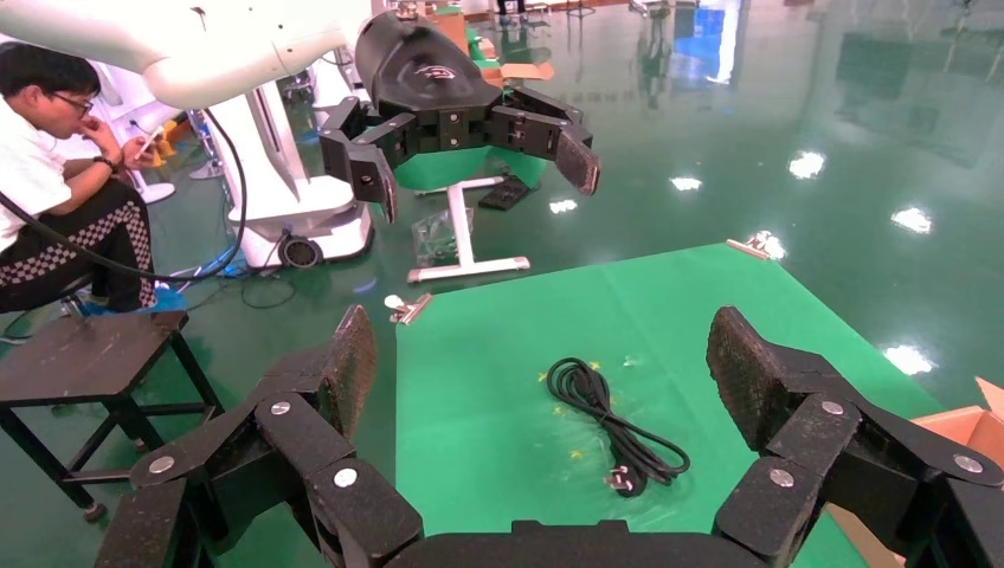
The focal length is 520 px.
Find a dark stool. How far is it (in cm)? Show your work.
Position in the image: (85, 361)
Opposite edges: (30, 455), (186, 321)
Apparent span = √((186 - 30)² + (455 - 321)²) = 206 px
Physical span ≈ 50.5 cm
Depth = focal length × physical span / apparent span = 520 × 50.5 / 206 = 127.5 cm
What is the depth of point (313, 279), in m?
2.374
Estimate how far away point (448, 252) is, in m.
2.357
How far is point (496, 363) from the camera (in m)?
0.667
